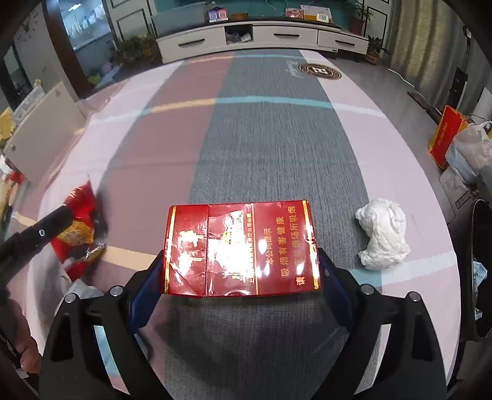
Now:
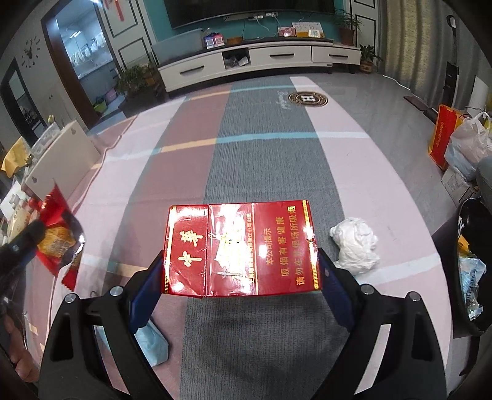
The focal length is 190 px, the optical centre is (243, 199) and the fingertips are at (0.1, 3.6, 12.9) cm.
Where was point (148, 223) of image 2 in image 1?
[129, 191]
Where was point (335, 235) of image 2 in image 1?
[364, 218]
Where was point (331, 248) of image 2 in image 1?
[354, 235]
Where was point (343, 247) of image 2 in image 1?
[376, 233]
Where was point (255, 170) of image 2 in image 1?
[263, 134]
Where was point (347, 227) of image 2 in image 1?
[380, 210]
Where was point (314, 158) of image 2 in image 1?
[331, 129]
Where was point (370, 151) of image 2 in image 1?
[389, 132]
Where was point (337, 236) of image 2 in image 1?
[369, 220]
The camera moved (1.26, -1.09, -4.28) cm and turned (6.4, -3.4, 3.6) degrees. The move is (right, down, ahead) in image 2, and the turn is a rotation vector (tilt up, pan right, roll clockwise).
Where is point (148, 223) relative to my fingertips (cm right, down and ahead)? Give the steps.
Match in image 1: (129, 191)
Lens distortion: too large to triangulate
Depth by eye ≈ 21.0 cm
Right of the camera ≈ -11.7 cm
Down from the camera ≈ 2.9 cm
From the fingertips = (right, down, depth) − fingertips = (-11.7, 2.9, 21.0) − (0.1, 3.6, 12.9) = (-11.8, -0.7, 8.1) cm
Is that point where the fingertips would close? no
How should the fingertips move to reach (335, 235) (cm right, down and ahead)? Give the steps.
Match in image 1: (364, 218)
Lens distortion: too large to triangulate
Depth by eye ≈ 14.7 cm
Right of the camera ≈ 7.8 cm
Down from the camera ≈ 3.0 cm
From the fingertips = (right, down, depth) − fingertips = (7.8, 3.0, 14.7) − (0.1, 3.6, 12.9) = (7.7, -0.6, 1.8) cm
Is that point where the fingertips would close? no
